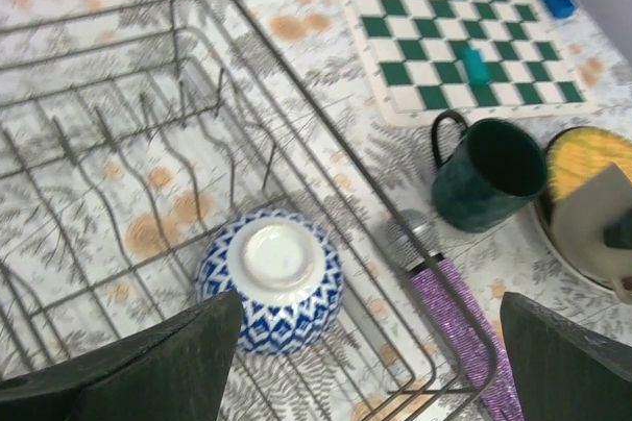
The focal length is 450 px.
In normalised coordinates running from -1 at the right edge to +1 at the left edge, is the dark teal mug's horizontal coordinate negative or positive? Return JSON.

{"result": "negative"}

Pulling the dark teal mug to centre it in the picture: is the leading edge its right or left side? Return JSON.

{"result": "left"}

